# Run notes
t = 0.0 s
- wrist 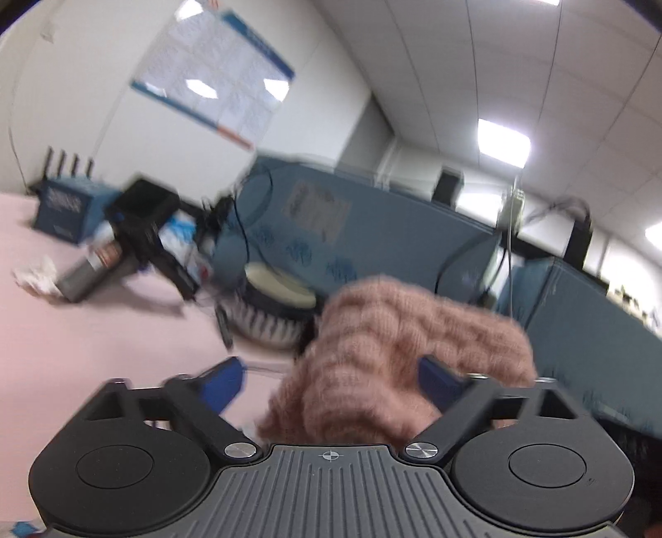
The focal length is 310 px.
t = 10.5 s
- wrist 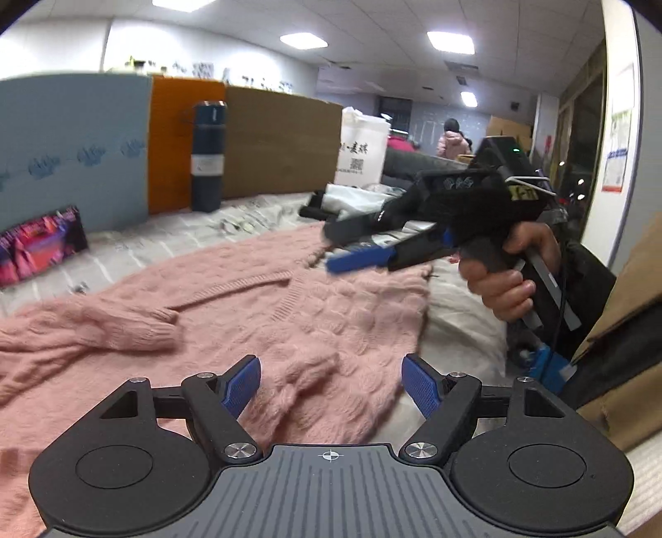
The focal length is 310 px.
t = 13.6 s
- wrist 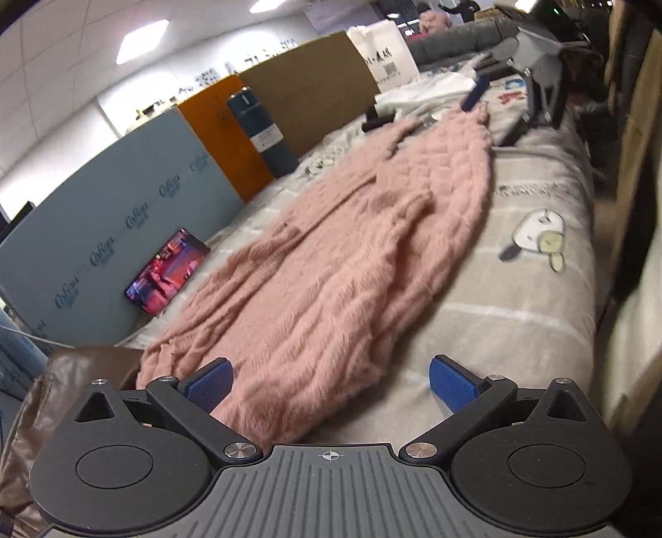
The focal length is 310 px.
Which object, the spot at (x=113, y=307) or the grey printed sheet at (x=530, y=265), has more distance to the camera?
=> spot at (x=113, y=307)
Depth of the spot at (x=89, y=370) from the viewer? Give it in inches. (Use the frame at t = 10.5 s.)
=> 6.1
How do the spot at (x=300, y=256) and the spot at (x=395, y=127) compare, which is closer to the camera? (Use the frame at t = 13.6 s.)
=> spot at (x=300, y=256)
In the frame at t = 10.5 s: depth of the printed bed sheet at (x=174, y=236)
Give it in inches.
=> 15.4
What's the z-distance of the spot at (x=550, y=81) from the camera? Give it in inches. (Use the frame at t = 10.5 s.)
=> 118.3
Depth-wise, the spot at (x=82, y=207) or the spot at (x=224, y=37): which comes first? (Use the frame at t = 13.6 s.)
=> spot at (x=82, y=207)
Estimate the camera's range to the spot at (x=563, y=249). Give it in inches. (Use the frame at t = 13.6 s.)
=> 5.7
